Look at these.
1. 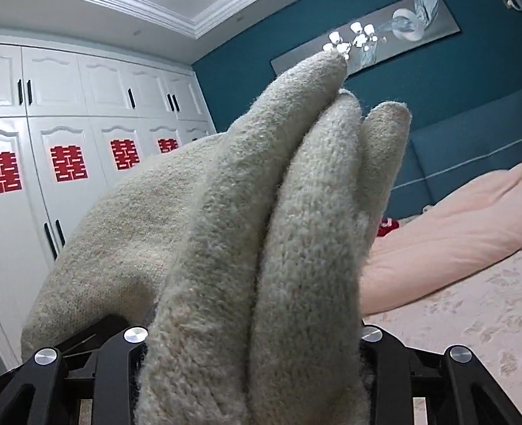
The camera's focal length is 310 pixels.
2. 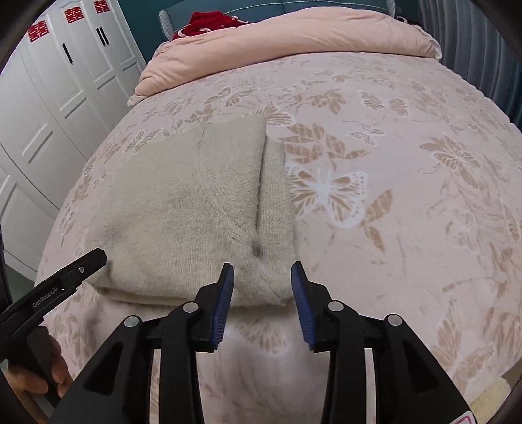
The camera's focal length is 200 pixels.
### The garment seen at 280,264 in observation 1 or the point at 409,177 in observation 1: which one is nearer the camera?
garment seen at 280,264 in observation 1

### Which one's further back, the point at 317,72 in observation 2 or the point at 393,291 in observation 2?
point at 317,72 in observation 2

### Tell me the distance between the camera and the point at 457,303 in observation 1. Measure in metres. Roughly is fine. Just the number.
0.9

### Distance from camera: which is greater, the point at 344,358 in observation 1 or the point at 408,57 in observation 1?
point at 408,57 in observation 1

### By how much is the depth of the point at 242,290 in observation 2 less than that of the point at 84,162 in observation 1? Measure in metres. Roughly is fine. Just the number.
1.3

